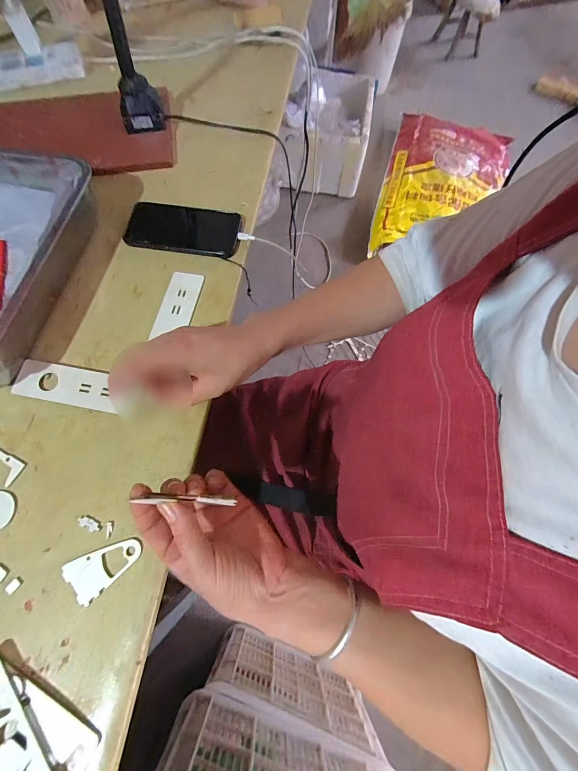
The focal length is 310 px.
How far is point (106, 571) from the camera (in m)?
0.31
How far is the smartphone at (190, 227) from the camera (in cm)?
45.1
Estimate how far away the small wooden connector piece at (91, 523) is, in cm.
32.4
